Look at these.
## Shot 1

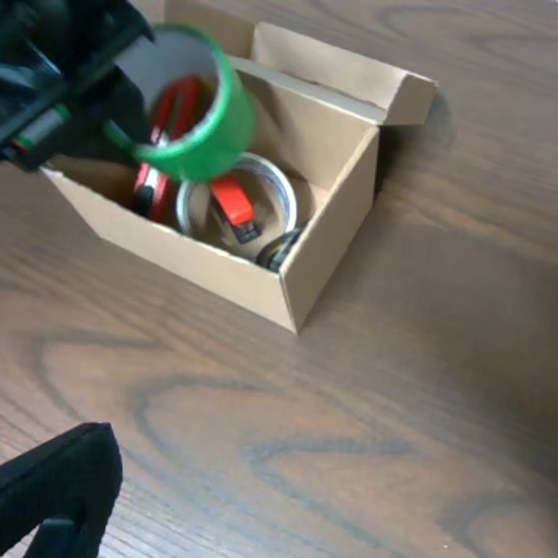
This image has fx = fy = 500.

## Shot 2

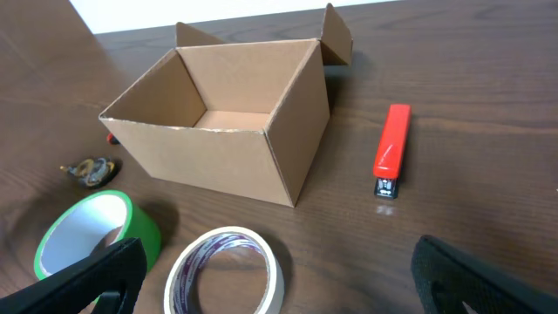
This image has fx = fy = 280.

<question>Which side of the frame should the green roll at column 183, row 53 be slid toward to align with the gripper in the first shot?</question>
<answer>right</answer>
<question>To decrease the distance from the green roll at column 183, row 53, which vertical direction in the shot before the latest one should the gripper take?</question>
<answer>up</answer>
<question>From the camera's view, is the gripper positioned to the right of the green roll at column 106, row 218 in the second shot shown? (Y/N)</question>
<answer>Y</answer>
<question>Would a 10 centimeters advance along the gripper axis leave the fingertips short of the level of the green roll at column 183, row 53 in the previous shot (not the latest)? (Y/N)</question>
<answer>Y</answer>
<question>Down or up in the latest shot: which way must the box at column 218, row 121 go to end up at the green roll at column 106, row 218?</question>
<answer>down</answer>
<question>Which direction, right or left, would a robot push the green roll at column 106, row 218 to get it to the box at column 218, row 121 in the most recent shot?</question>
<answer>right</answer>
